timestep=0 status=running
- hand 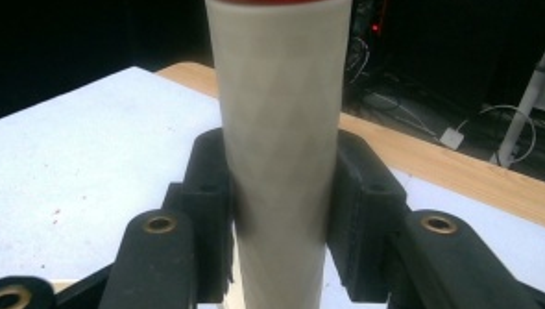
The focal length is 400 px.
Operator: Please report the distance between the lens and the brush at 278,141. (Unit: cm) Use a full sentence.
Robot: Looking through the camera, the brush at 278,141 is about 7.6 centimetres away.
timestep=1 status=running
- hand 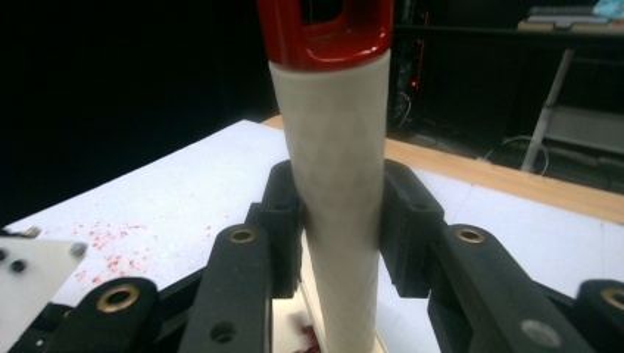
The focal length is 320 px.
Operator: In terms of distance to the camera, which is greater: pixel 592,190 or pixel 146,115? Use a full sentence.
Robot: Out of pixel 592,190 and pixel 146,115, the one further from the camera is pixel 146,115.
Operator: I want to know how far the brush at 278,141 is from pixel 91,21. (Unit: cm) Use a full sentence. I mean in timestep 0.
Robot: Going straight from the brush at 278,141 to pixel 91,21 covers 130.3 centimetres.
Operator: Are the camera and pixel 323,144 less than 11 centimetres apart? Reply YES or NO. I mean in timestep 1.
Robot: YES
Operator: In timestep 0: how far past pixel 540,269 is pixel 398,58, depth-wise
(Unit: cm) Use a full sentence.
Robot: The distance from the camera to pixel 398,58 exceeds that to pixel 540,269 by 152.5 centimetres.
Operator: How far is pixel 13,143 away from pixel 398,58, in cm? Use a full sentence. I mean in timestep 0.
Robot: The 3D distance between pixel 13,143 and pixel 398,58 comes to 169.6 centimetres.
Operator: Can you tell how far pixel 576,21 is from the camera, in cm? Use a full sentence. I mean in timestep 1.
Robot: Along the camera's viewing axis, pixel 576,21 is 90.8 centimetres out.
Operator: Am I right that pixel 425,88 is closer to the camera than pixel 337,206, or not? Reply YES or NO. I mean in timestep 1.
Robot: NO
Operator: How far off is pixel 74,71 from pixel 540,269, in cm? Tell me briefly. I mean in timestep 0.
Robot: Straight-line distance, pixel 540,269 to pixel 74,71: 124.6 centimetres.
